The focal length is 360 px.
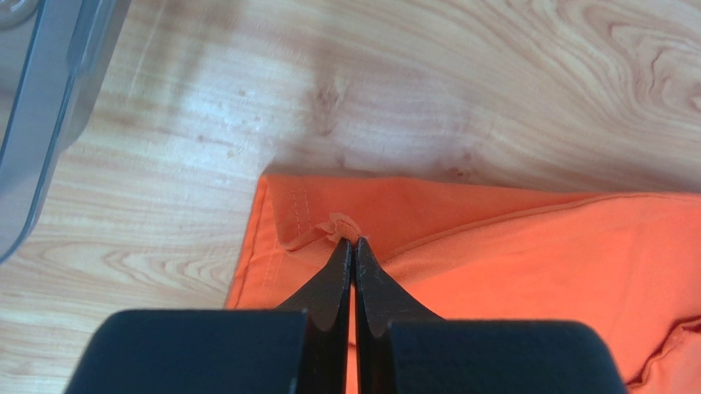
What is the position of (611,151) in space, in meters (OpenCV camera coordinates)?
(0.172, -0.033, 0.236)

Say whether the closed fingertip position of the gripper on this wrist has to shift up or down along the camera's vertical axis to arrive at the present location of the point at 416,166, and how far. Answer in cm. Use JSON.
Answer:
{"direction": "up", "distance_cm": 3.9}

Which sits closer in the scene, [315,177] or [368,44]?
[368,44]

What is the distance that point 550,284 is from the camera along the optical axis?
26.9 cm

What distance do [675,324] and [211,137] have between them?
0.409 metres

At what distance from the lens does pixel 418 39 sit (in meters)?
0.189

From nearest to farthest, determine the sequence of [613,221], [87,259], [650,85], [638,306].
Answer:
[87,259] < [650,85] < [613,221] < [638,306]

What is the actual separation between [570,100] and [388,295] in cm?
20.0

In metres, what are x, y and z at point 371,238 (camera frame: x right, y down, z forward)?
(0.009, 0.023, 0.211)

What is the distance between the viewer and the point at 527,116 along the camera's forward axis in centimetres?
21.6

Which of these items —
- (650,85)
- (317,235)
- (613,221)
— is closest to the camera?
(317,235)

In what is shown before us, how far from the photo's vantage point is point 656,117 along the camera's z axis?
0.232 m

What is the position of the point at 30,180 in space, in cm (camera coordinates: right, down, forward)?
(-16.8, -1.0, 18.1)

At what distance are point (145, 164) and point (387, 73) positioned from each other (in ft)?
0.456

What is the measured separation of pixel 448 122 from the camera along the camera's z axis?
209 mm

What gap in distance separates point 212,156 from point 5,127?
9.5cm

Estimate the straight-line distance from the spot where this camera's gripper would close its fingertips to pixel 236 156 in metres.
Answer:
0.090

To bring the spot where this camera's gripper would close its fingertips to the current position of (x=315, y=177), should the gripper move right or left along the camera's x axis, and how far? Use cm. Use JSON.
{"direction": "left", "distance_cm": 2.2}

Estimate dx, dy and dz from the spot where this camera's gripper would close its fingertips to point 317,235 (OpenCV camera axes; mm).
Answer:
(-18, -2, 29)

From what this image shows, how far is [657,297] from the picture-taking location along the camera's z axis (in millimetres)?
295

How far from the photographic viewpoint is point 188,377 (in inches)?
1.16

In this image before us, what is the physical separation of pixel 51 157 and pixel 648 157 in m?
0.363

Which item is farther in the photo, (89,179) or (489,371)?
(89,179)

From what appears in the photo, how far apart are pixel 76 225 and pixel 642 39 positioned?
1.130ft

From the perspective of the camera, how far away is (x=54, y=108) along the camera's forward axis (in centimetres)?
17.1

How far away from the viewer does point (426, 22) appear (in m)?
0.186

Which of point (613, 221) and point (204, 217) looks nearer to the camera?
point (204, 217)
